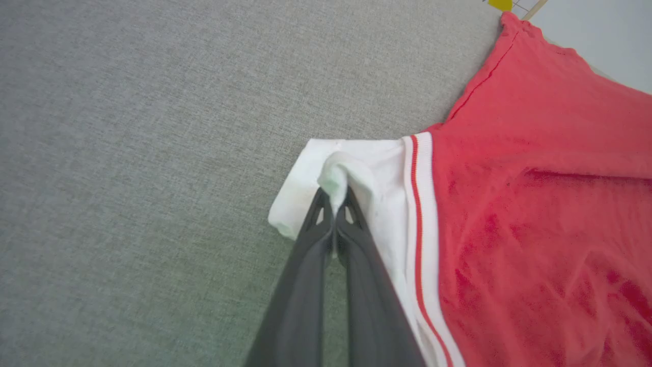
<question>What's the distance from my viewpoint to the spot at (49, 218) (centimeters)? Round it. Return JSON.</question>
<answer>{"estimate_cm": 10}</answer>
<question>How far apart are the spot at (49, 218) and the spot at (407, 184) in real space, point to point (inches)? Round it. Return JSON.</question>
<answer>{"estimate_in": 7}</answer>
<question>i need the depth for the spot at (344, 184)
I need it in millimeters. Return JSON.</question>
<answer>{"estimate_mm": 92}</answer>
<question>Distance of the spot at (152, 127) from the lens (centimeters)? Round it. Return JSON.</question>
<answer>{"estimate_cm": 13}</answer>
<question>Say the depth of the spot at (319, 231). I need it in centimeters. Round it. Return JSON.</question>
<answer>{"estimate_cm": 8}</answer>
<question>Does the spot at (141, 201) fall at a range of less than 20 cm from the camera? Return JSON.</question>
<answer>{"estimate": true}</answer>
